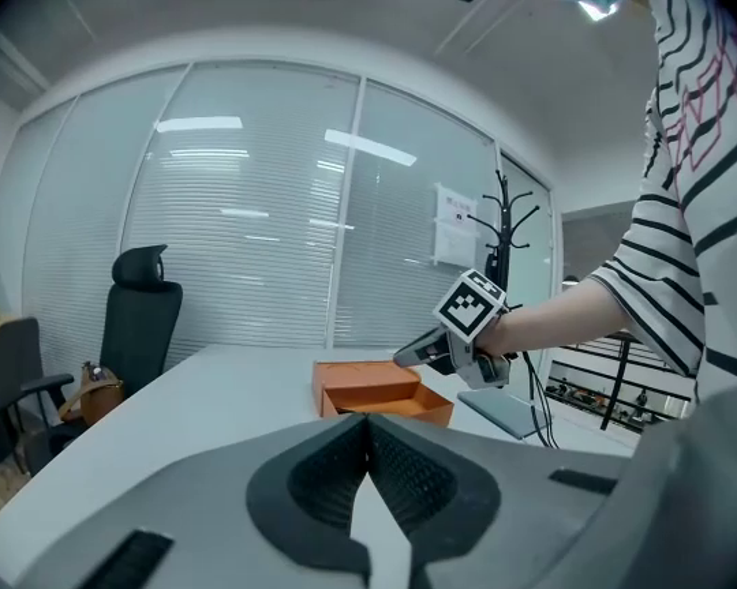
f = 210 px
How far into the scene is the spot at pixel (441,295), counting from the camera? A rough figure will do. Say it as you would aloud.
One hundred seventeen centimetres.

Using depth, how far is the spot at pixel (415,344) from the spot at pixel (309,344)? A rough figure will do. Say it as you would aloud.
Seventy-three centimetres.

Give me the depth of the spot at pixel (309,344). A rough figure will do. Say it as you would aloud.
Ninety-three centimetres.

Check whether the distance from the camera to the spot at pixel (444,126) is below 53 centimetres.
No.

Could you estimate how far the spot at pixel (415,344) is from the camera? A rough figure will do. Say it as you would aloud.
Thirty-one centimetres.

